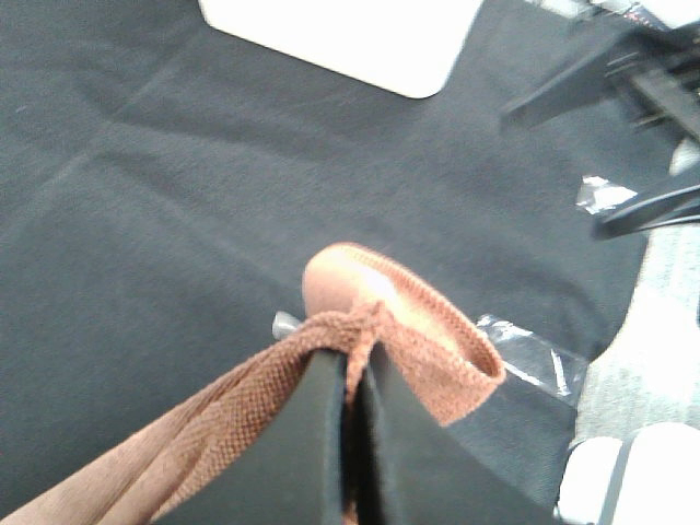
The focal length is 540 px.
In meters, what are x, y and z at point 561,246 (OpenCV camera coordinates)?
(0.223, 0.008, 0.565)

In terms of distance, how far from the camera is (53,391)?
0.480m

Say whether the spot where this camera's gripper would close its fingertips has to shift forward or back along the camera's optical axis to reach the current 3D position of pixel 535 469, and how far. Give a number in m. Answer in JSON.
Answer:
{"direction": "forward", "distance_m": 0.354}

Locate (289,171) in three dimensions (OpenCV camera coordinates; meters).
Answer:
(-0.063, -0.073, 0.584)

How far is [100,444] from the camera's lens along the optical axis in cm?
46.4

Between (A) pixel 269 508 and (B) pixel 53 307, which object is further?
(B) pixel 53 307

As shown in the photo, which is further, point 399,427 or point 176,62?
point 176,62

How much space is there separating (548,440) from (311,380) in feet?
1.503

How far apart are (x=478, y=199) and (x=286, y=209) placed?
0.677 feet

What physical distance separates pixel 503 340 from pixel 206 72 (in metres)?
0.443

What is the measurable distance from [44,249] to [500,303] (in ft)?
1.479

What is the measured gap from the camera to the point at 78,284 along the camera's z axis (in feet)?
1.710

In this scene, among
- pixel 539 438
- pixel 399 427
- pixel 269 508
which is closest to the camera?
pixel 269 508

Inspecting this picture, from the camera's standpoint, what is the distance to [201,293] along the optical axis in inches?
20.64

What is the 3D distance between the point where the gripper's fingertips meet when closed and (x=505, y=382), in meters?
0.423

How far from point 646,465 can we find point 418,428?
0.721 m

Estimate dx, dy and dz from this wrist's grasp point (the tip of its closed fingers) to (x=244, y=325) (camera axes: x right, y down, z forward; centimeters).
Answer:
(-9.8, 5.1, 39.3)

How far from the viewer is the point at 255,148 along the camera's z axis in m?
0.593

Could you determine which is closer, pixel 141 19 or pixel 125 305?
pixel 125 305

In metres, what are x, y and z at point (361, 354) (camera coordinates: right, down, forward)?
(0.003, 0.023, 0.106)

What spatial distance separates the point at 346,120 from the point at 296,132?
5.8 centimetres

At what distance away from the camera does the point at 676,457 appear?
665 millimetres

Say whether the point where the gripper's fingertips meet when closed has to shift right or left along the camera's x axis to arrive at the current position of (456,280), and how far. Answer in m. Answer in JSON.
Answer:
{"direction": "right", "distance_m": 0.109}

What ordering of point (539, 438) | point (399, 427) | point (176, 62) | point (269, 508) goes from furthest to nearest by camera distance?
point (176, 62), point (539, 438), point (399, 427), point (269, 508)

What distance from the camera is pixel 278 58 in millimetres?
647

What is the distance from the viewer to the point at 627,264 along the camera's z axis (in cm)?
56.6

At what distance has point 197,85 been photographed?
624mm
